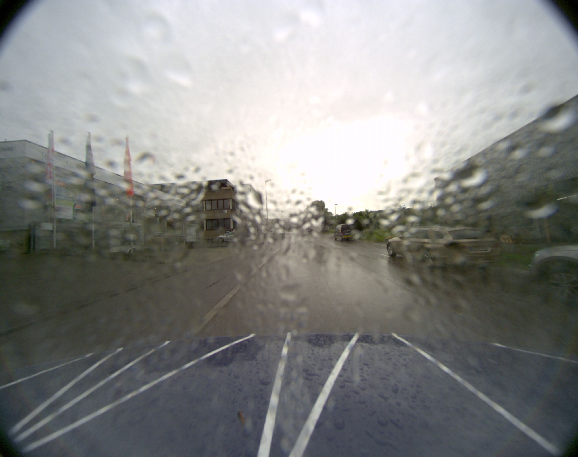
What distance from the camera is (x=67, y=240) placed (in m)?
10.0

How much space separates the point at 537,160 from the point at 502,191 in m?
3.76

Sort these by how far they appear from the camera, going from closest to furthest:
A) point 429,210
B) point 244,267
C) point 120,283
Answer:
point 120,283 < point 244,267 < point 429,210

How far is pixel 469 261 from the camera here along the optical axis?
20.5 feet

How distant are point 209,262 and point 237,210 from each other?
26033mm

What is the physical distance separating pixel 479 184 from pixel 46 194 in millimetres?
34631

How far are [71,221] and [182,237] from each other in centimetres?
1235

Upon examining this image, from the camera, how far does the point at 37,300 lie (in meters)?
5.02

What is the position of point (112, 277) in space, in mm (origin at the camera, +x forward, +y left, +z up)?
(7324, 6417, -1678)

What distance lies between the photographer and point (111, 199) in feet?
46.6

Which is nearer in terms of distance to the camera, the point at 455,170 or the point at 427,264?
the point at 427,264

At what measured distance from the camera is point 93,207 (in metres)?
10.0

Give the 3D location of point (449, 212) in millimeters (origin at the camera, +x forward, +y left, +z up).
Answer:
(27767, -21813, 2448)

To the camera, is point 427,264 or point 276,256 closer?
point 427,264

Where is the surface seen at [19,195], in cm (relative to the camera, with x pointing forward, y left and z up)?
(1004, 1337, 173)

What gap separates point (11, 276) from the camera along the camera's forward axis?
6.52 m

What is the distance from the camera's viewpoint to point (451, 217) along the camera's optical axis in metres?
27.5

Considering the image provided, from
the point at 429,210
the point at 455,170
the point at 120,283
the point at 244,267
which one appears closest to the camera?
the point at 120,283

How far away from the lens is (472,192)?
22991 mm

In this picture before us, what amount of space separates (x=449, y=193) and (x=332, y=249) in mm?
22933

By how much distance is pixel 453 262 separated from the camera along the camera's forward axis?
6.41 metres

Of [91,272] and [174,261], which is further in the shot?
[174,261]

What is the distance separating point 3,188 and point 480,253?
67.7 ft
